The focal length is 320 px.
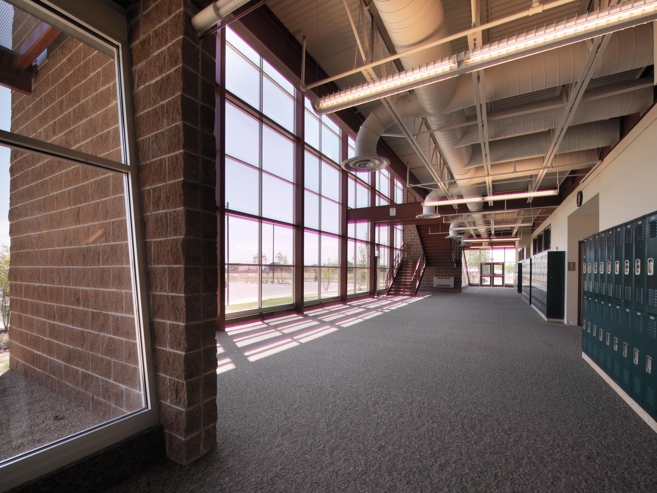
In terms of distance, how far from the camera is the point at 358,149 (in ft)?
18.3

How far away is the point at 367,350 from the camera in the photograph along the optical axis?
5.10 m

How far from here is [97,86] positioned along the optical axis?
2.38 meters

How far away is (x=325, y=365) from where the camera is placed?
14.1 ft

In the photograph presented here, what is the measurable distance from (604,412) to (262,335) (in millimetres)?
5026

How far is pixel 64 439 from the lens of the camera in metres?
1.79

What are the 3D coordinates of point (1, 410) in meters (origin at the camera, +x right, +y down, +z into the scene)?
(-1.85, 0.93, 1.85)

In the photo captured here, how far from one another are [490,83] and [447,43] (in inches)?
35.3

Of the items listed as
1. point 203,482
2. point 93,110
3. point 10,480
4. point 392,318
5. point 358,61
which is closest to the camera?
point 10,480

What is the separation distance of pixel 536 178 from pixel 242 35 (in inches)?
288

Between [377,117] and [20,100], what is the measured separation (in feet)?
15.6

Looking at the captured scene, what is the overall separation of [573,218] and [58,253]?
32.2 feet

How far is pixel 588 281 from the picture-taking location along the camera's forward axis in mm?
4452

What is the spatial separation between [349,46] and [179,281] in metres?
5.04

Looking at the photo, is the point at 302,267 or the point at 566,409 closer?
the point at 566,409

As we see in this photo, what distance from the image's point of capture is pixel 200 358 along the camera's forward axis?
213cm

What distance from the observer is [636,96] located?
164 inches

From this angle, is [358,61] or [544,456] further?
[358,61]

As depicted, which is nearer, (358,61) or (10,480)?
(10,480)

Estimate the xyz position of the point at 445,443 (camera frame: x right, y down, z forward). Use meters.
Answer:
(0.89, 1.50, 2.39)

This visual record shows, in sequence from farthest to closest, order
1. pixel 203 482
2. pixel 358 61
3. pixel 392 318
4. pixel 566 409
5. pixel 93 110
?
pixel 392 318 > pixel 358 61 > pixel 566 409 > pixel 93 110 > pixel 203 482

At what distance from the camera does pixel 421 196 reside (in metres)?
12.5

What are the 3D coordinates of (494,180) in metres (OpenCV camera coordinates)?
(4.91, -1.97, 9.22)
